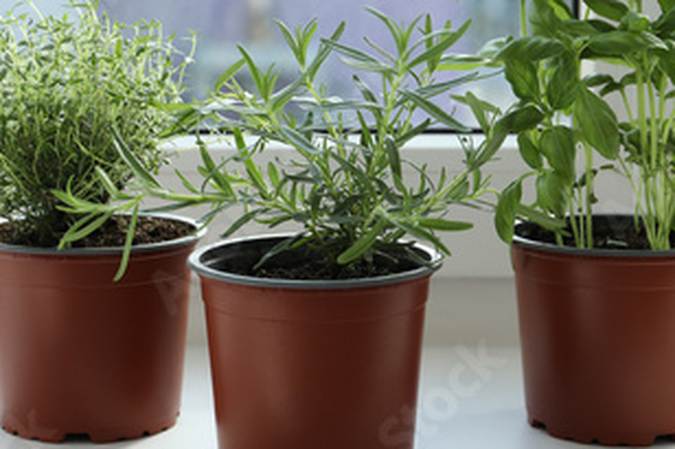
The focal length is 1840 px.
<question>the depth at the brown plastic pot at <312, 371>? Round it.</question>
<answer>~91 cm</answer>
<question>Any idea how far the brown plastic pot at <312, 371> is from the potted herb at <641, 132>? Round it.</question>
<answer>~23 cm</answer>
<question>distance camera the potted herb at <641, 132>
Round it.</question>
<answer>~99 cm</answer>
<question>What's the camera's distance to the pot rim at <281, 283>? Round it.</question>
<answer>~90 cm</answer>
